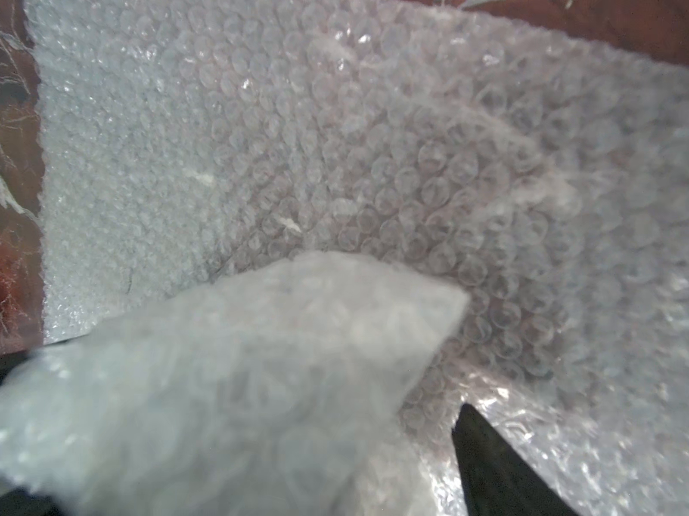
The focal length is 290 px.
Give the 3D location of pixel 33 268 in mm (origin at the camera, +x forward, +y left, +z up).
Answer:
(223, 237, -7)

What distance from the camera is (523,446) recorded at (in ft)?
0.36

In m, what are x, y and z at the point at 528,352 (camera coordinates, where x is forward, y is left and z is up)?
(0.104, -0.066, -0.032)

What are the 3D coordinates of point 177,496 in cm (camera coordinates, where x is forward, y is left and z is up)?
(6.3, 3.6, -4.8)

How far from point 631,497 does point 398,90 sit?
156 mm

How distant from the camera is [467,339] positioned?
0.11 m

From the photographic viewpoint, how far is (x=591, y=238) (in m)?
0.09

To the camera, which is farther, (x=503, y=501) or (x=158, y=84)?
(x=158, y=84)

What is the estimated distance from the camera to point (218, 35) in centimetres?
12.5

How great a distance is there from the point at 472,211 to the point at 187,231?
13.9 cm

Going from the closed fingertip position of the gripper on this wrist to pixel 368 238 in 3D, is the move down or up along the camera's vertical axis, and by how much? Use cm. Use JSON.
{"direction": "up", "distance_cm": 5.7}

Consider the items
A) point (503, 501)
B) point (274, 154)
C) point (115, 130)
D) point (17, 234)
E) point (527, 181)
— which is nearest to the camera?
point (503, 501)

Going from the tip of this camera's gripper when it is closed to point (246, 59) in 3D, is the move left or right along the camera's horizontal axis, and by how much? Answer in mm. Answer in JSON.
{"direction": "left", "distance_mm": 43}

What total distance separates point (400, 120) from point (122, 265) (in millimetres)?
182

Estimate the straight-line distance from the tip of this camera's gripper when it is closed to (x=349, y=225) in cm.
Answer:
6.7

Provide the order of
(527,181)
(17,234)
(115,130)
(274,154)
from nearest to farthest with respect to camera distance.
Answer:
(527,181) → (274,154) → (115,130) → (17,234)

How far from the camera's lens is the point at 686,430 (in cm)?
9.2

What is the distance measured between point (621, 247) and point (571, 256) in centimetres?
1.3

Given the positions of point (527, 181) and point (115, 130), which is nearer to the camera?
point (527, 181)

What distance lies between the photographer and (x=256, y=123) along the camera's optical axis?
0.416 ft

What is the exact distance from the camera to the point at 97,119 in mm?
164

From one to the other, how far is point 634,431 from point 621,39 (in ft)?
0.37

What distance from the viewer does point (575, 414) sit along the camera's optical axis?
4.04 inches

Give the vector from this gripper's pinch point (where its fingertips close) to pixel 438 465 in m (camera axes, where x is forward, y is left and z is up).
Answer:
(0.030, -0.039, -0.034)

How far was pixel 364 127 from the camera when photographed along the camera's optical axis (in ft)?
0.36

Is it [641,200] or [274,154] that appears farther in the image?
[274,154]

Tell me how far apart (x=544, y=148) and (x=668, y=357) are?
0.07 m
